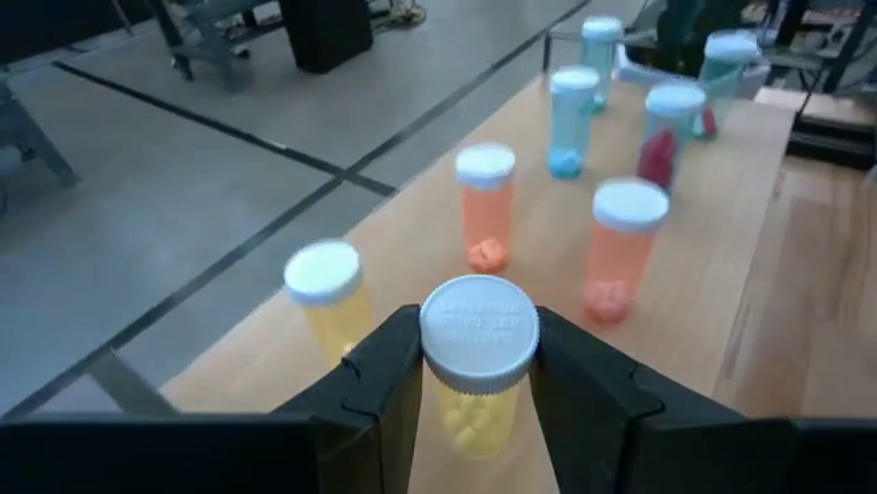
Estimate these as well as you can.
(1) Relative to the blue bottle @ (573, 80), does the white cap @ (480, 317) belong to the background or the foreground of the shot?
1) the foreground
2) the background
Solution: 1)
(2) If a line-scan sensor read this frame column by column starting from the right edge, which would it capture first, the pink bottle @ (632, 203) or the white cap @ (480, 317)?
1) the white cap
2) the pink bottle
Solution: 2)
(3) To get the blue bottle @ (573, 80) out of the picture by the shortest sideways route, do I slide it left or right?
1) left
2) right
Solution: 2)
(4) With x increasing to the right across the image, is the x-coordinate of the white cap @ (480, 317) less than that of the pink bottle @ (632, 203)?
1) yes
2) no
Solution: 1)
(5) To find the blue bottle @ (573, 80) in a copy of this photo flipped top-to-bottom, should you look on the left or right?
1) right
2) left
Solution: 1)
